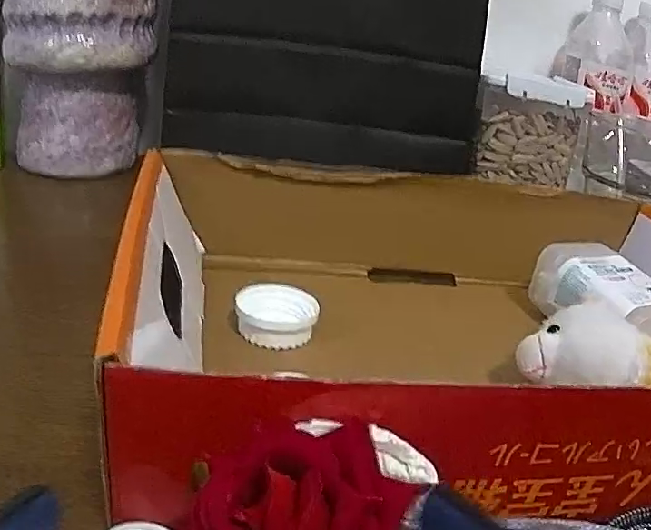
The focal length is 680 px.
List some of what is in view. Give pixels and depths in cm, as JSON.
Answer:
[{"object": "red rose", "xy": [292, 527], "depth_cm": 14.1}, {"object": "white bottle", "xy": [610, 282], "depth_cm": 36.1}, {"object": "plush sheep", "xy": [583, 345], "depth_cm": 28.8}]

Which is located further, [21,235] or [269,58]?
[269,58]

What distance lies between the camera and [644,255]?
1.390 feet

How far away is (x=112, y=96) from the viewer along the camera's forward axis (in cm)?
53.4

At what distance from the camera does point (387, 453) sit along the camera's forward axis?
0.176 meters

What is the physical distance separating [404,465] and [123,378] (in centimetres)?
7.9

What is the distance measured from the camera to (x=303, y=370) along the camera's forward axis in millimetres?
313

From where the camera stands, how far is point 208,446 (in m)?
0.187

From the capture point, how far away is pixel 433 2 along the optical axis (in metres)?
0.515

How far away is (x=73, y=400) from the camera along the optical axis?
26.9cm

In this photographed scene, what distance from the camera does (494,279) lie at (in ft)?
1.443

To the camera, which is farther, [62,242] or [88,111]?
[88,111]

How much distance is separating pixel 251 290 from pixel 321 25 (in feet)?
0.888

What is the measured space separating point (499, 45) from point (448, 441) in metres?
0.545

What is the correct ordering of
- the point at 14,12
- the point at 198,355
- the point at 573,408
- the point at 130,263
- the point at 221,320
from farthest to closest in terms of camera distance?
the point at 14,12, the point at 221,320, the point at 198,355, the point at 130,263, the point at 573,408

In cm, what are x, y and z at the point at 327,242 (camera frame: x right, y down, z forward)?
(0.1, -1.4, 41.3)

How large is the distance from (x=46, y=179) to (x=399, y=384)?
0.446m

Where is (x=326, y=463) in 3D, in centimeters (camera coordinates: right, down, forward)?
(0.1, 4.5, 15.0)
